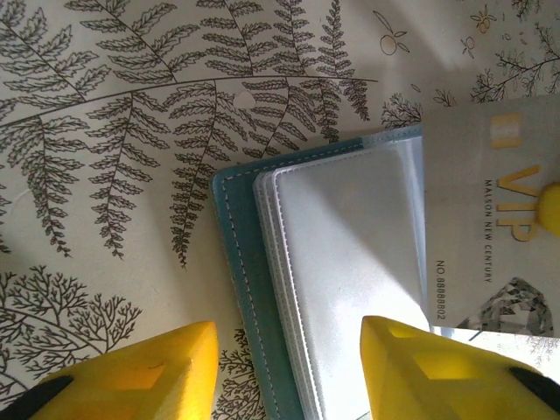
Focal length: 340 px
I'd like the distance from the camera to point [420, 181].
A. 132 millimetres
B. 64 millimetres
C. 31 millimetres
A
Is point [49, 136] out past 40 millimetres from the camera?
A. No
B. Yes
B
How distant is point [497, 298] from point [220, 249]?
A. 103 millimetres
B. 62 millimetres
A
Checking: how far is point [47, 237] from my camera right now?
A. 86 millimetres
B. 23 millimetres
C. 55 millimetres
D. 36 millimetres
A
